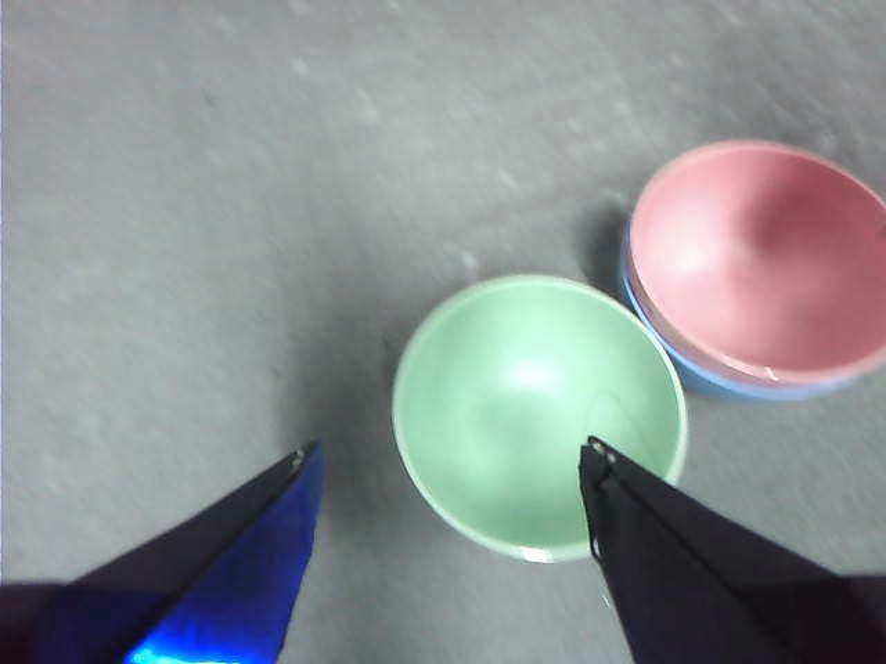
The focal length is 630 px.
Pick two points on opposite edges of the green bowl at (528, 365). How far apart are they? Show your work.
Real size ≈ 14.9 cm
Edges: (429, 501), (640, 324)
Apparent size = √((640 − 429)² + (501 − 324)²) = 275 px
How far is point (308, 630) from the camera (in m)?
0.354
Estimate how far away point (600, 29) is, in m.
0.549
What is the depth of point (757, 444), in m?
0.392
